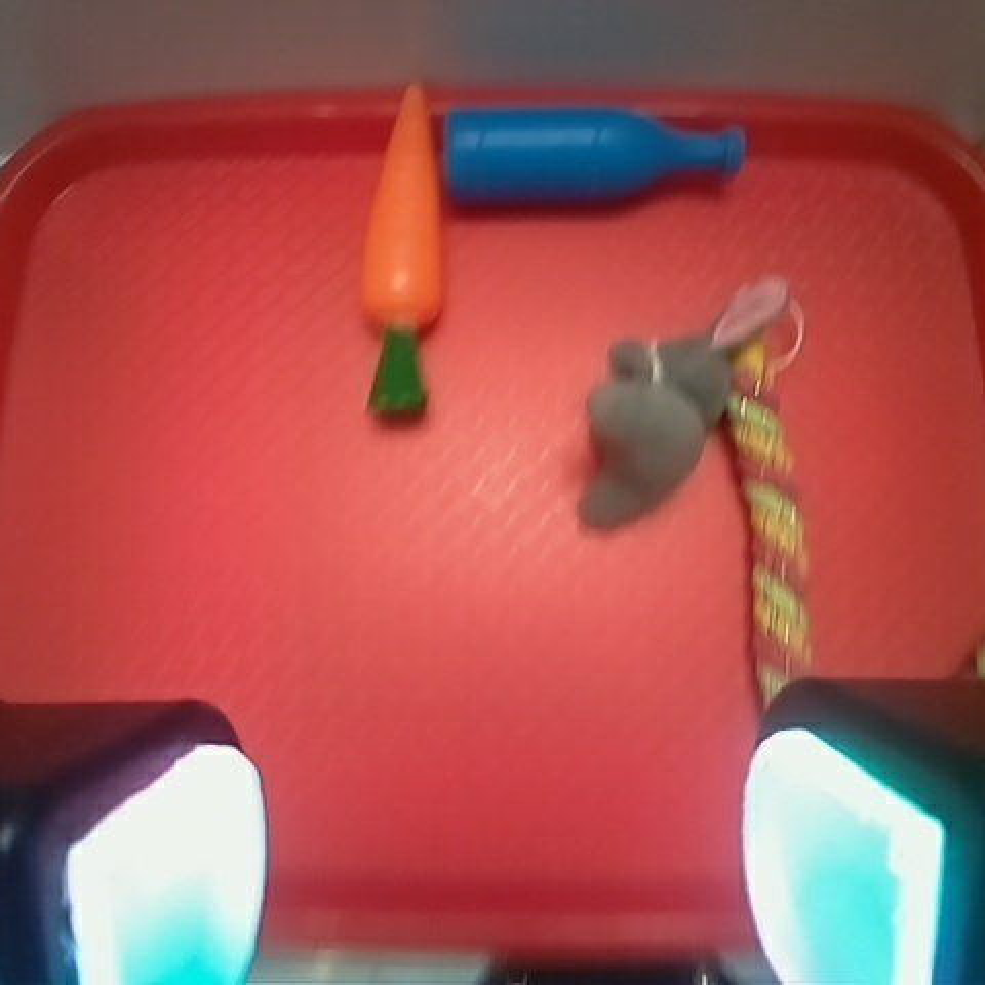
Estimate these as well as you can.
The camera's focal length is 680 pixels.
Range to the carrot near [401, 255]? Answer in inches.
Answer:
9.8 inches
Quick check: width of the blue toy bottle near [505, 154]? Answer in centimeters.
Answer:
3.3 centimeters
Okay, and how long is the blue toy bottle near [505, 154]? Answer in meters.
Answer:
0.113 meters
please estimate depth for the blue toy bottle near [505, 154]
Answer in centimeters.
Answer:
24.7 centimeters
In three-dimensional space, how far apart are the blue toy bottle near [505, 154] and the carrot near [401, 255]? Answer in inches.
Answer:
2.1 inches
